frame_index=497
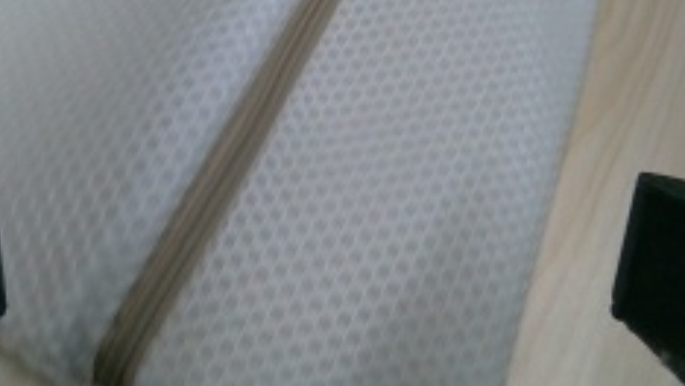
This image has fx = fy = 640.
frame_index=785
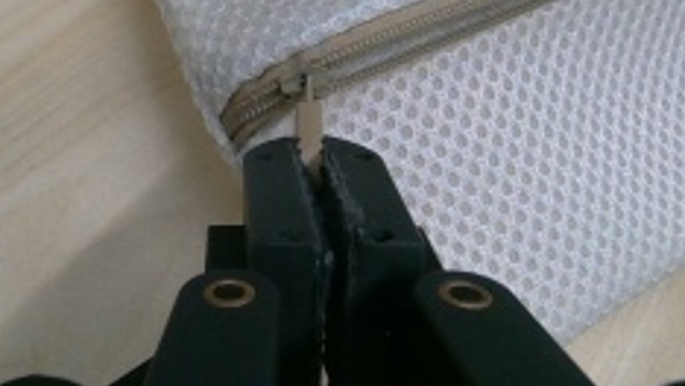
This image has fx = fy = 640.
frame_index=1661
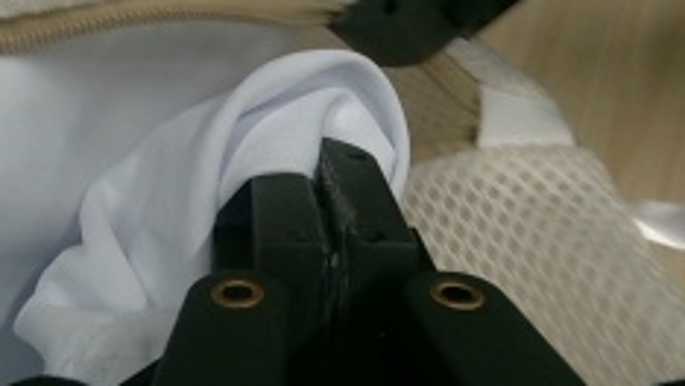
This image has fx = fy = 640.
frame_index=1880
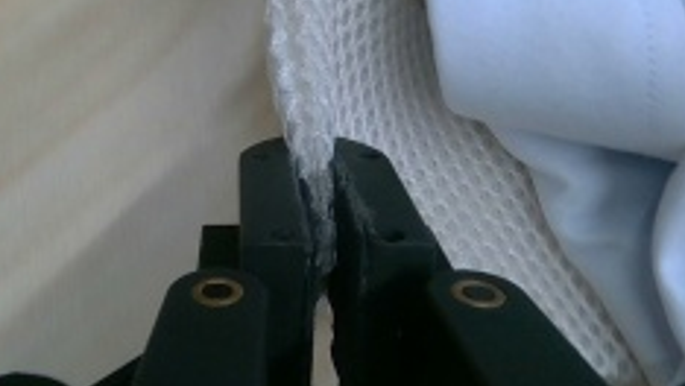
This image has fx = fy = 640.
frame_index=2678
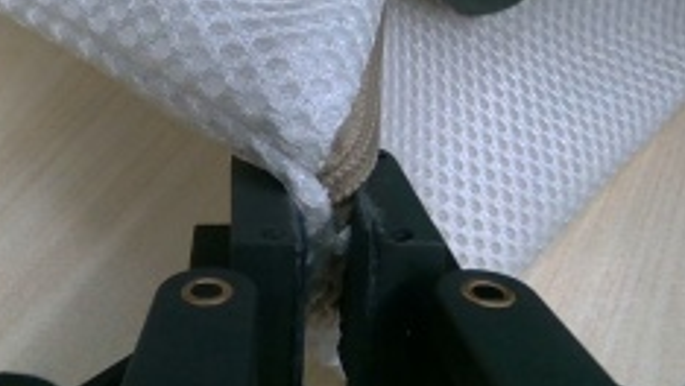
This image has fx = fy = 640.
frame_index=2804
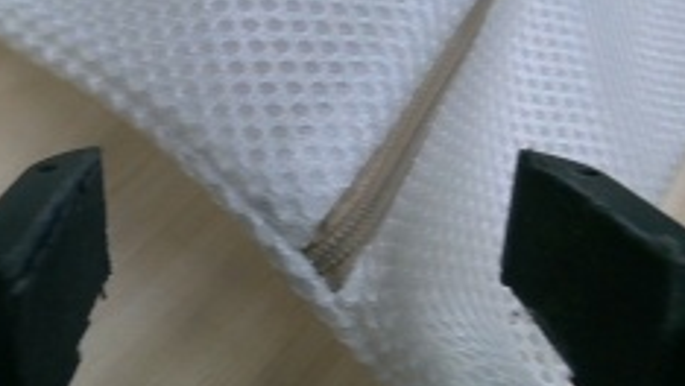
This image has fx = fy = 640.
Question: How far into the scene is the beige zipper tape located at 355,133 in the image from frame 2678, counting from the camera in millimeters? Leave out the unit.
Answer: 90

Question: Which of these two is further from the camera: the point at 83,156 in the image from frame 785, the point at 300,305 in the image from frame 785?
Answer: point at 83,156 in the image from frame 785

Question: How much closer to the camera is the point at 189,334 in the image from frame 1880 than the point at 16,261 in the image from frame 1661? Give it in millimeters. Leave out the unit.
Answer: 48

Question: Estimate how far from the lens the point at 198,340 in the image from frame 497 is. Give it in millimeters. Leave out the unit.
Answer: 128

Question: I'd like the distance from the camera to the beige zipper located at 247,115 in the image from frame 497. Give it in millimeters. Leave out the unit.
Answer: 153

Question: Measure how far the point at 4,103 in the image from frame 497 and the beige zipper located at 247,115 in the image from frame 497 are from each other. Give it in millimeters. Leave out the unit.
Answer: 59

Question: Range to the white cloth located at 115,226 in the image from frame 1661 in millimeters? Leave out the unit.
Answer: 98

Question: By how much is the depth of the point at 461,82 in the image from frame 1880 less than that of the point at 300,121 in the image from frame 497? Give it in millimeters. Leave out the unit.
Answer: 39

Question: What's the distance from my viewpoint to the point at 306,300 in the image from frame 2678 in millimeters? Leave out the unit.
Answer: 89

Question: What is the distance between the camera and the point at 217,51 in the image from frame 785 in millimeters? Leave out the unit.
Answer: 121

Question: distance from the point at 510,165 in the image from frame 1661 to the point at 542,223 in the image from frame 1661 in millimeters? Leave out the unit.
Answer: 13

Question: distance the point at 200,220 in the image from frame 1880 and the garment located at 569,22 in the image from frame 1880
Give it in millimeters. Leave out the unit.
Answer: 78

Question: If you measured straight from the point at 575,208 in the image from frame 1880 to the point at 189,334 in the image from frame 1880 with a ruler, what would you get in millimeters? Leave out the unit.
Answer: 90

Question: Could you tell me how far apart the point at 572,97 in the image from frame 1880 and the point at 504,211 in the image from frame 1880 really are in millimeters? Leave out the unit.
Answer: 27

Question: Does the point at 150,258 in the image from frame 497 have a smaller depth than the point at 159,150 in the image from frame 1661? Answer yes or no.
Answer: no

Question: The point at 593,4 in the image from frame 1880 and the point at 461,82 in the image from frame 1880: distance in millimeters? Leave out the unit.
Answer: 27

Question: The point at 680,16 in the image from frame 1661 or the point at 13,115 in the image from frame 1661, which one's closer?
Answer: point at 13,115 in the image from frame 1661

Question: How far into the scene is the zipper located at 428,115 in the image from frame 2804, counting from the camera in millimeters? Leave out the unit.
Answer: 143

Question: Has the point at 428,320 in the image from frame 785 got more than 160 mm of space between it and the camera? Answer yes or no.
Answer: no

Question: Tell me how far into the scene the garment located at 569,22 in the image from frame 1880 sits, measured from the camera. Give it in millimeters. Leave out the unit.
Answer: 119

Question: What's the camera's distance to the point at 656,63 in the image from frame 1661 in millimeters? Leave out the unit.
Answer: 240

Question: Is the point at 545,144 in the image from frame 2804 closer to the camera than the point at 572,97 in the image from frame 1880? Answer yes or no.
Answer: no

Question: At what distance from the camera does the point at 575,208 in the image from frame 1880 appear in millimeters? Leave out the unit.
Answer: 129

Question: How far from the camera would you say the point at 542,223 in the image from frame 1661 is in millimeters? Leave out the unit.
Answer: 130

